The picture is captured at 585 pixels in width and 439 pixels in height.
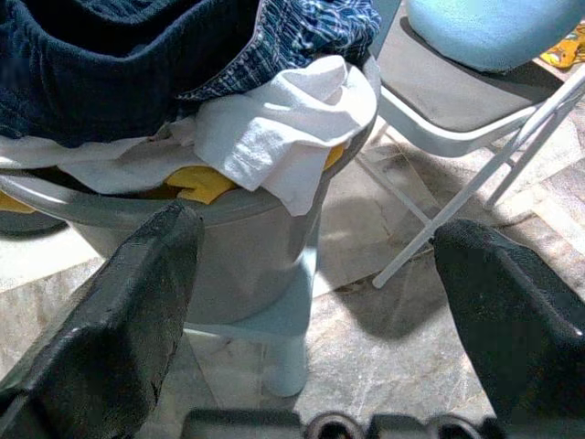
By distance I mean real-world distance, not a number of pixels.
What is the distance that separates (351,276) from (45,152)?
73.6 centimetres

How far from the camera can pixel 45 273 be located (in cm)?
81.8

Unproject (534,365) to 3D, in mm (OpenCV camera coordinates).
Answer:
(43, 26, 65)

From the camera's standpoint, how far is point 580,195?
1.052 m

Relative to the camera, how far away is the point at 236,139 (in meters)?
0.196

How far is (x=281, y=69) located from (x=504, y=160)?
0.588 m

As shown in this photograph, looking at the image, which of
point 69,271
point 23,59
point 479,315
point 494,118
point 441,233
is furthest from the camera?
point 69,271

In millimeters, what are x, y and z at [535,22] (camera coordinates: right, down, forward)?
(374, -302, 563)

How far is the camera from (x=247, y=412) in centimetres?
5.5

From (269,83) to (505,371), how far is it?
0.555ft

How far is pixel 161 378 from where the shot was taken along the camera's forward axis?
0.249ft

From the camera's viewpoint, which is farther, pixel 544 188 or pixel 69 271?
pixel 544 188

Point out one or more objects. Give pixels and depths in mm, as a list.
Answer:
- white cloth (275, 128): 193 mm

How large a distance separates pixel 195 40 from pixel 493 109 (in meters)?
0.557

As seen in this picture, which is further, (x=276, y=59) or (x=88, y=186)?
(x=88, y=186)

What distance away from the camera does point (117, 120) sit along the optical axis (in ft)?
0.574

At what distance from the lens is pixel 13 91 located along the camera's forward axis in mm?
167

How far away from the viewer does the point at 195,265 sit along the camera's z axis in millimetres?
95
